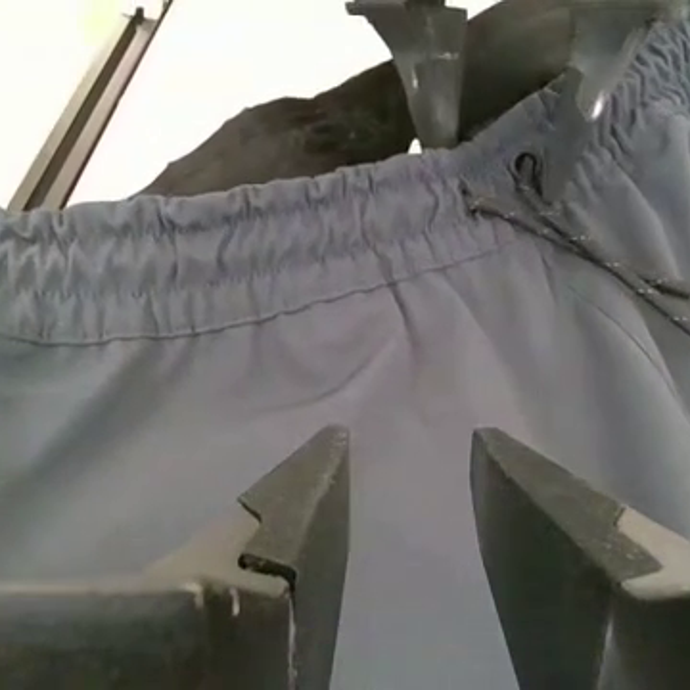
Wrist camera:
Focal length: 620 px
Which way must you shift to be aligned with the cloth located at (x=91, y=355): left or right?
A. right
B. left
B.
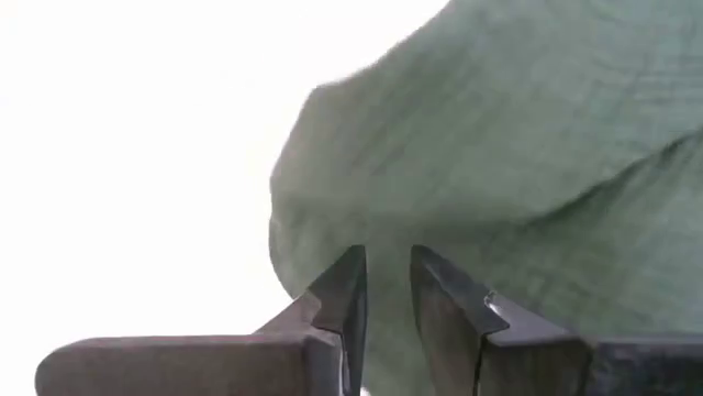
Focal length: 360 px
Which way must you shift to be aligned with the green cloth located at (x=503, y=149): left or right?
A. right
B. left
A.
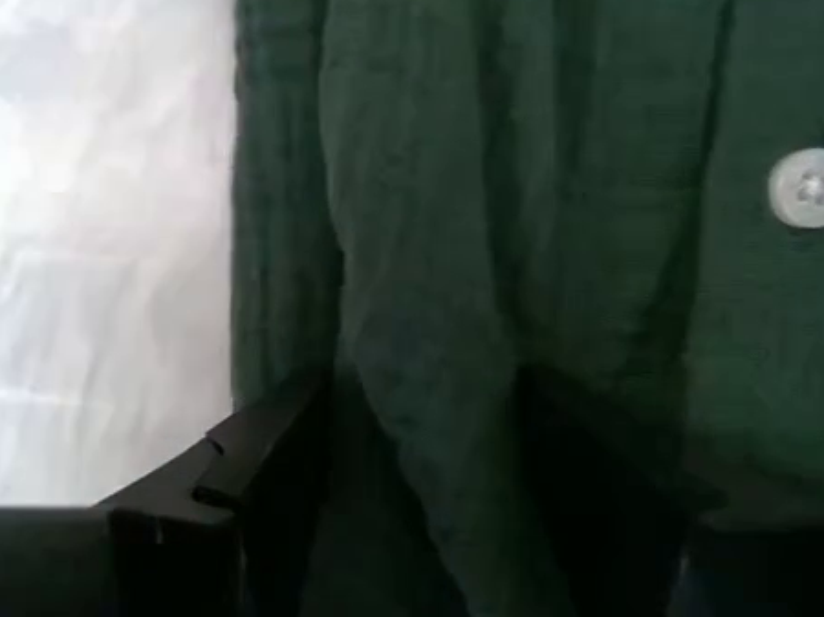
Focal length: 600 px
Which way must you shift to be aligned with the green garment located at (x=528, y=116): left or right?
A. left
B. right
B.
